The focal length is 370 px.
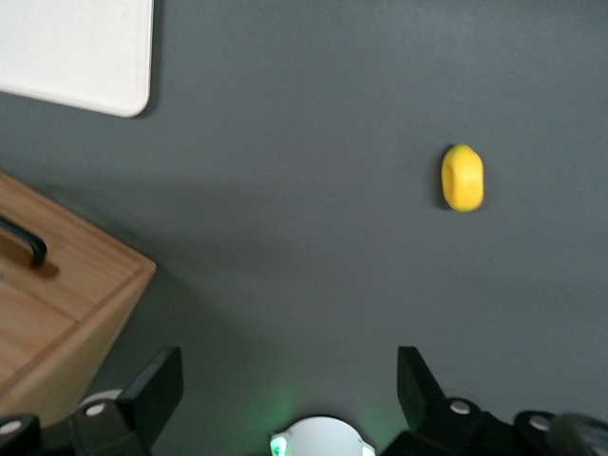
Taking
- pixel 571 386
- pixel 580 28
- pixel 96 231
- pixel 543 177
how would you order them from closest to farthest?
pixel 580 28
pixel 543 177
pixel 96 231
pixel 571 386

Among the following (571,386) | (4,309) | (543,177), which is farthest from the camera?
(571,386)

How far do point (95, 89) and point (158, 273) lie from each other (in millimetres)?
267

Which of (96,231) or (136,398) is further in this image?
(96,231)

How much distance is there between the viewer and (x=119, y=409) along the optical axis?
0.323 feet

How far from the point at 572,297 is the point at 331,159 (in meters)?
0.42

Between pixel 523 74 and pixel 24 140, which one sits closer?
pixel 523 74

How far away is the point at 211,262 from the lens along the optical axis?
547mm

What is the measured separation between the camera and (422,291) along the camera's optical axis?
54.9 cm

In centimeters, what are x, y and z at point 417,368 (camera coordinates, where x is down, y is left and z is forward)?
(4.6, -3.6, 11.9)

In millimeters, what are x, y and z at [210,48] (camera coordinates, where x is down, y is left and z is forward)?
(-220, 120, 446)

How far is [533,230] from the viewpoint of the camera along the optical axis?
1.669ft

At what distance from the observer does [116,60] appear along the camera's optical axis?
1.482 ft

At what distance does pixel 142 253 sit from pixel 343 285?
30.5 cm

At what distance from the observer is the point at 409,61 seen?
442 mm

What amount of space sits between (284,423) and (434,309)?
0.34 m

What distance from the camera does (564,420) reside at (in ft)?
0.29

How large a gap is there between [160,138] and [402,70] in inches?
12.75

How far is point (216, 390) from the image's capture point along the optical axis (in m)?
0.63

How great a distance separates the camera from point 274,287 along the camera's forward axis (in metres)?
0.56

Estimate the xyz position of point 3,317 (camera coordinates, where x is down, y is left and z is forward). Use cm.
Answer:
(8.6, 29.2, 34.7)

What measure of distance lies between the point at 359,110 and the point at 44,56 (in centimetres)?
40.2

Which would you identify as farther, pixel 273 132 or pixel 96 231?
pixel 96 231
